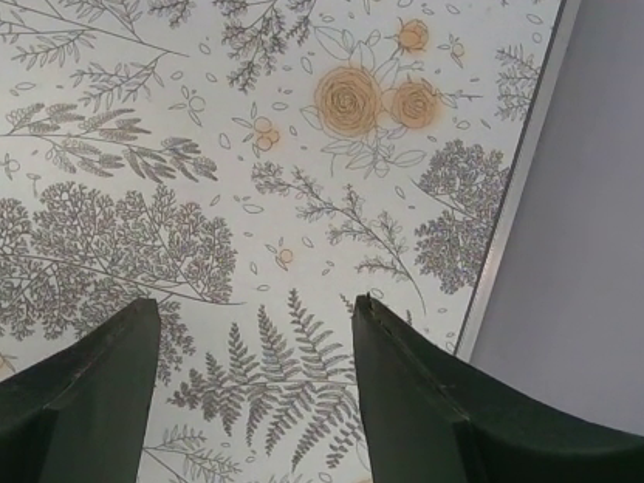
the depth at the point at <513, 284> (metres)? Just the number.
0.390
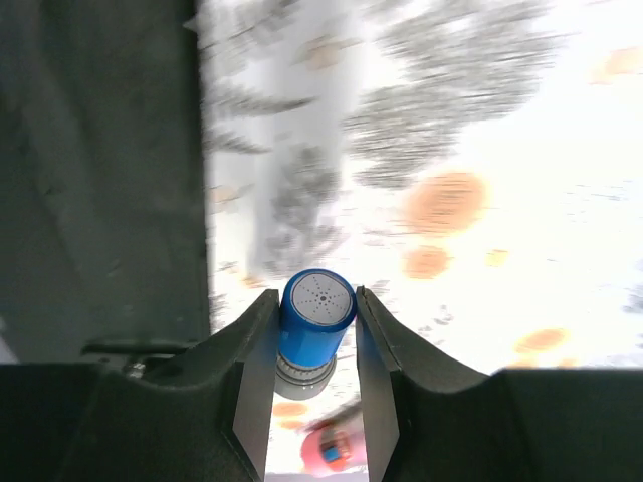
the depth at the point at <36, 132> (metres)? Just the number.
0.145
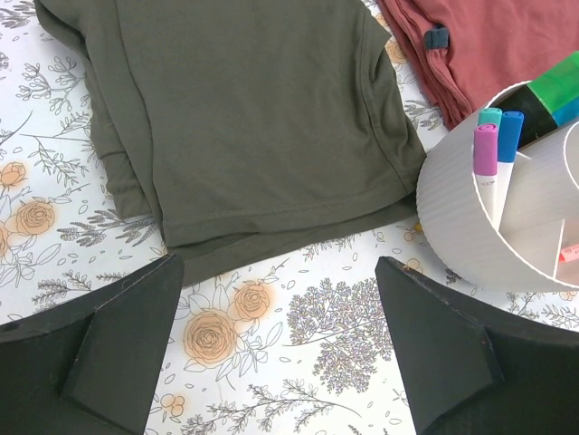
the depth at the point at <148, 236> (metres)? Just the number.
0.275
